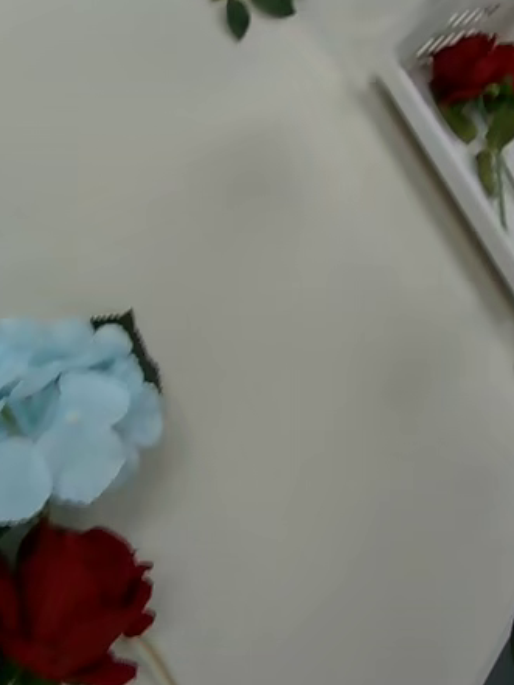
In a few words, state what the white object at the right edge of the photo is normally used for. Holding or carrying items
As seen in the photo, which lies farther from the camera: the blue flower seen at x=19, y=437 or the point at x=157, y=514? The point at x=157, y=514 is the farther one.
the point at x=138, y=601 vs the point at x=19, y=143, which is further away The point at x=19, y=143 is further away.
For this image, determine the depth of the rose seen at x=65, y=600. 28.0 cm, roughly.
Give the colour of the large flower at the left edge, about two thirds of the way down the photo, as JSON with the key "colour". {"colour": "light blue"}
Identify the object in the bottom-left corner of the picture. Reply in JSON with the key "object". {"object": "red rose"}
